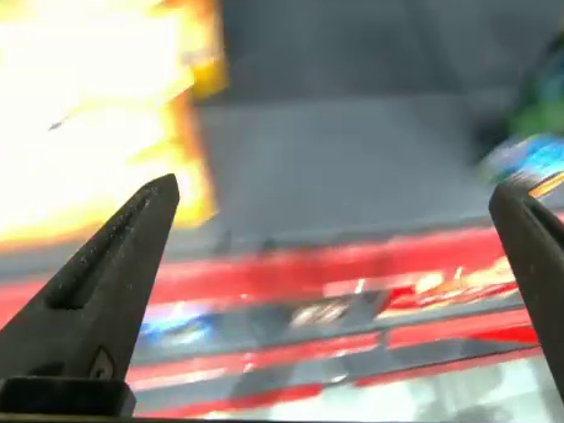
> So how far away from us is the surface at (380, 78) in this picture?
I'd say 0.358 m.
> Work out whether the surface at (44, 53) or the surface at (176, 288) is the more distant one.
The surface at (176, 288) is further away.
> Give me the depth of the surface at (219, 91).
Somewhere near 0.341 m.
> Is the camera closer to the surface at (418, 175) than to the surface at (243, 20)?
Yes.
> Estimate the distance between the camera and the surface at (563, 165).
It's about 0.259 m away.
